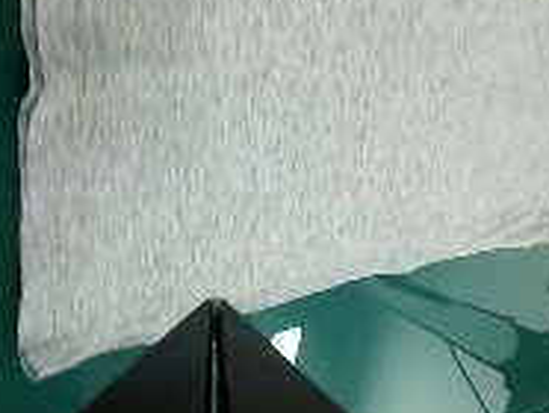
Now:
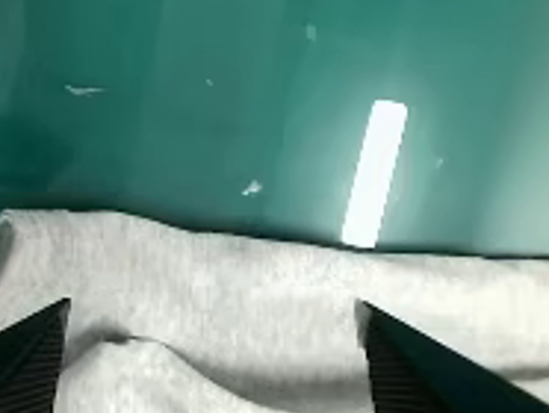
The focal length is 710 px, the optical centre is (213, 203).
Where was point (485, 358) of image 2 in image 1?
out of view
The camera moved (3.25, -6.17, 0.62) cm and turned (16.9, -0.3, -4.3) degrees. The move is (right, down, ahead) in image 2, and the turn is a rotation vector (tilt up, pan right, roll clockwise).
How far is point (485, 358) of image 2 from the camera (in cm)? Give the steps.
In image 1: out of view, so can't triangulate
Estimated depth: about 33.2 cm
